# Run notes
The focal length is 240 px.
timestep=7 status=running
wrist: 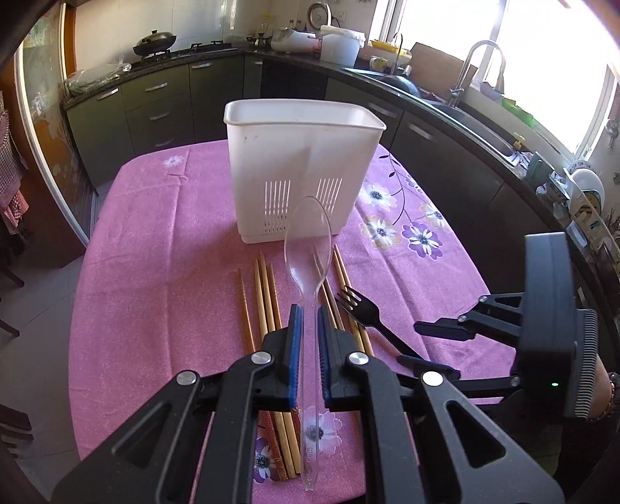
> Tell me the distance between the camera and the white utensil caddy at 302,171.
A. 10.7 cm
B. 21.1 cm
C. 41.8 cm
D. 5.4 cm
B. 21.1 cm
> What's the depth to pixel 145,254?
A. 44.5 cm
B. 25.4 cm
B. 25.4 cm
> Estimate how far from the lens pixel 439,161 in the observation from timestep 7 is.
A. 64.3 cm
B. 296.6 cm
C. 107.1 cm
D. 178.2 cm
A. 64.3 cm
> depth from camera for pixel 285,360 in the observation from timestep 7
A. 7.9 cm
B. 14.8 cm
A. 7.9 cm
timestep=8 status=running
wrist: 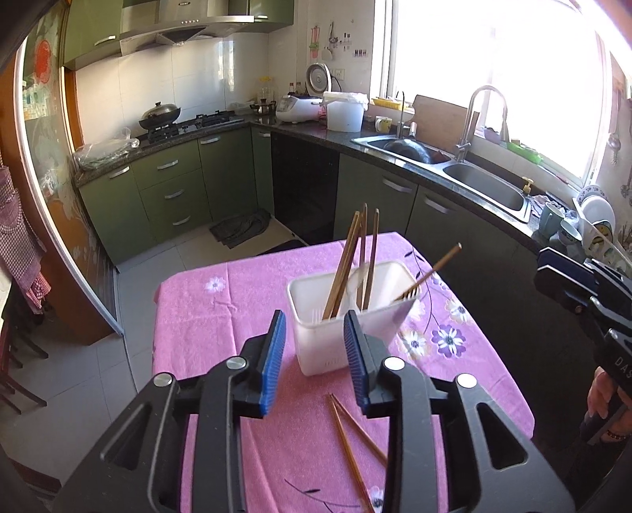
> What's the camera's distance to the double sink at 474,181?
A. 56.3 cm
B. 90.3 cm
B. 90.3 cm
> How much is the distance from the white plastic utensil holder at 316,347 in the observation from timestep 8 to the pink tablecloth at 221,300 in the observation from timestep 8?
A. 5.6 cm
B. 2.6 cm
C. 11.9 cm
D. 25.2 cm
D. 25.2 cm
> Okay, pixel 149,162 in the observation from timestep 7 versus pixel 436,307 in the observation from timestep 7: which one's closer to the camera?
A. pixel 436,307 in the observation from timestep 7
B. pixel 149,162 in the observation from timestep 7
A. pixel 436,307 in the observation from timestep 7
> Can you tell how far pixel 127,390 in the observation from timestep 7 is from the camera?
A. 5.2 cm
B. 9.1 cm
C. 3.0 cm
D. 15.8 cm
D. 15.8 cm
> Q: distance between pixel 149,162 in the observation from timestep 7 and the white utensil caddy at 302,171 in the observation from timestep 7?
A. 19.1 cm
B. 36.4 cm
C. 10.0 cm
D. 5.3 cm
B. 36.4 cm
